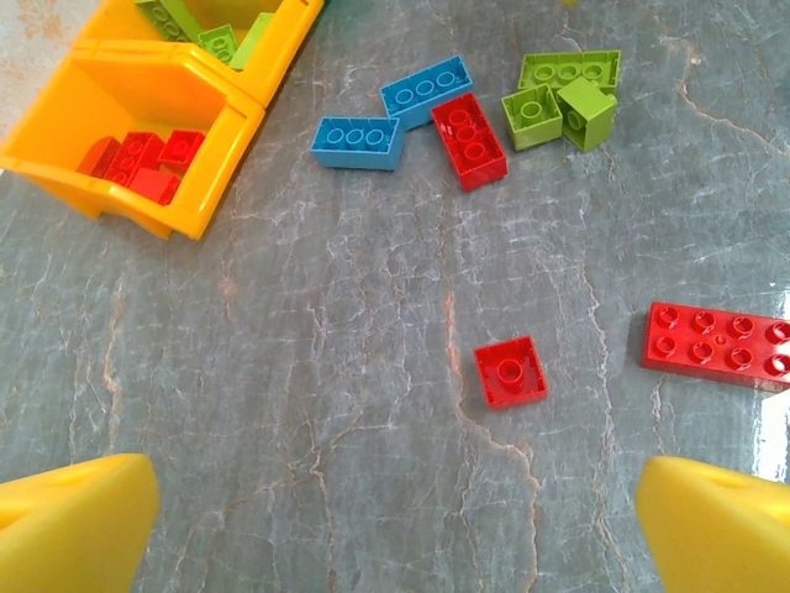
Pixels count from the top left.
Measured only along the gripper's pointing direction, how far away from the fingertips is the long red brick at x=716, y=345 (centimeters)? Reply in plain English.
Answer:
The approach-axis offset between the TCP and the long red brick at x=716, y=345 is 13.8 cm.
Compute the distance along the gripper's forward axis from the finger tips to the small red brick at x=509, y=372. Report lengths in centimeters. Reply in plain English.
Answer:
In the gripper's forward direction, the gap from the tips to the small red brick at x=509, y=372 measures 15.1 cm.
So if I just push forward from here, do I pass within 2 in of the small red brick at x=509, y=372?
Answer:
No
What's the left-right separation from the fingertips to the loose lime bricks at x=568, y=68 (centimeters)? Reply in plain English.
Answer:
The lateral offset of the loose lime bricks at x=568, y=68 from the gripper fingertips is 11.9 cm to the right.
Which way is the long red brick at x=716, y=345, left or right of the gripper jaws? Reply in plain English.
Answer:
To bring the tool in line with the long red brick at x=716, y=345, nudge it right.
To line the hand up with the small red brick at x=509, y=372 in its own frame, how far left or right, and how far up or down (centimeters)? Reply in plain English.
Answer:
The sideways and vertical offset from the gripper's axis to the small red brick at x=509, y=372 is 6.2 cm to the right and 7.9 cm down.
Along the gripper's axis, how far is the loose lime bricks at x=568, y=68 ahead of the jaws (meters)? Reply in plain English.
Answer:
Measured along the approach axis, the fingertips are short of the loose lime bricks at x=568, y=68 by 0.303 m.
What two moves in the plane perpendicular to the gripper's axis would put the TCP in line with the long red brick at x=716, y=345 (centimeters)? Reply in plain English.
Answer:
To center the long red brick at x=716, y=345 on the tool axis, the gripper moves 15.9 cm to the right and 5.3 cm down.
